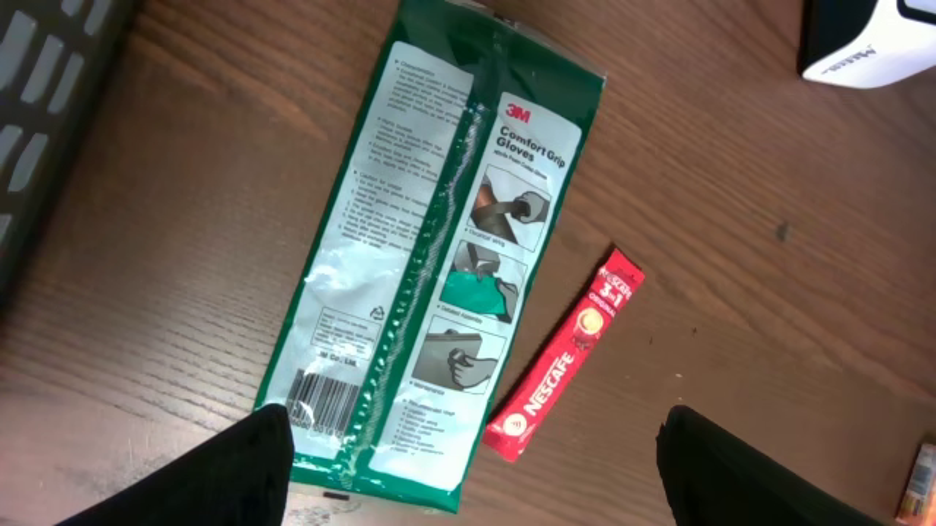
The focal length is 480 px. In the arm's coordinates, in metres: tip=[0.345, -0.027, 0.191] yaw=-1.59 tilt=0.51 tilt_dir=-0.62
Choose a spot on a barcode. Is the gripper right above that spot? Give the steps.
Barcode: pixel (323, 396)
Going straight down, the gripper lands at: (371, 307)
Offset right in the image: about -0.027 m
Offset up in the image: about -0.050 m
Image right, in the arm's axes = (cos(yaw), sin(yaw)) = (cos(-1.59), sin(-1.59)) = (-0.019, -1.000)
Image up, in the arm's axes = (-sin(yaw), cos(yaw)) = (1.000, -0.019)
Move = offset right * image right + offset up * image up = -0.027 * (-0.019, -1.000) + (-0.050) * (1.000, -0.019) = (-0.049, 0.028) m
Target = tip + move = (0.345, -0.027) + (-0.049, 0.028) = (0.296, 0.001) m
Distance to move = sqrt((-0.049)^2 + 0.028^2) = 0.056 m
Lined up (within 0.02 m)? 0.056 >= 0.02, so no
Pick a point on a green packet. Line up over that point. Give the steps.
Green packet: pixel (476, 117)
Going straight down, the gripper lands at: (371, 307)
Offset right in the image: about 0.060 m
Offset up in the image: about 0.112 m
Image right, in the arm's axes = (cos(yaw), sin(yaw)) = (cos(-1.59), sin(-1.59)) = (-0.019, -1.000)
Image up, in the arm's axes = (-sin(yaw), cos(yaw)) = (1.000, -0.019)
Move = offset right * image right + offset up * image up = 0.060 * (-0.019, -1.000) + 0.112 * (1.000, -0.019) = (0.111, -0.062) m
Target = tip + move = (0.345, -0.027) + (0.111, -0.062) = (0.456, -0.089) m
Distance to move = sqrt(0.111^2 + (-0.062)^2) = 0.127 m
Lined up before the move (within 0.02 m)? 0.127 >= 0.02, so no
